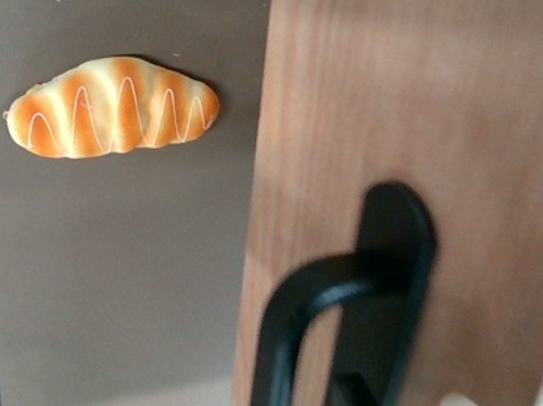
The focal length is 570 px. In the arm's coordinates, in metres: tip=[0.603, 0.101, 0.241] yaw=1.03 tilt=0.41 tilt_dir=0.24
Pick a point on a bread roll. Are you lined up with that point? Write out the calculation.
Bread roll: pixel (115, 108)
Spot straight below the gripper: (82, 120)
Gap right in the picture ≈ 0.020 m
Gap up in the picture ≈ 0.005 m
Picture right, in the arm's axes = (cos(yaw), sin(yaw)) = (cos(1.03), sin(1.03)) = (0.515, 0.857)
Picture up, in the arm's axes = (-sin(yaw), cos(yaw)) = (-0.857, 0.515)
Move = gap right · picture right + gap up · picture up = 0.020 · (0.515, 0.857) + 0.005 · (-0.857, 0.515) = (0.006, 0.020) m
New position = tip + move = (0.603, 0.101) + (0.006, 0.020) = (0.609, 0.121) m
Distance to move = √(0.006² + 0.020²) = 0.021 m
Lined up (within 0.02 m)? 0.021 ≥ 0.02, so no
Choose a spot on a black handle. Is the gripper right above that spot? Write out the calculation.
Black handle: pixel (275, 380)
Spot straight below the gripper: (82, 120)
Gap right in the picture ≈ 0.025 m
Gap up in the picture ≈ 0.005 m, after correcting for the viewing angle (in raw pixels, the point is below the landing spot)
Picture right, in the arm's axes = (cos(yaw), sin(yaw)) = (cos(1.03), sin(1.03)) = (0.515, 0.857)
Picture up, in the arm's axes = (-sin(yaw), cos(yaw)) = (-0.857, 0.515)
Move = gap right · picture right + gap up · picture up = 0.025 · (0.515, 0.857) + 0.005 · (-0.857, 0.515) = (0.009, 0.024) m
New position = tip + move = (0.603, 0.101) + (0.009, 0.024) = (0.612, 0.125) m
Distance to move = √(0.009² + 0.024²) = 0.026 m
Lined up (within 0.02 m)? 0.026 ≥ 0.02, so no
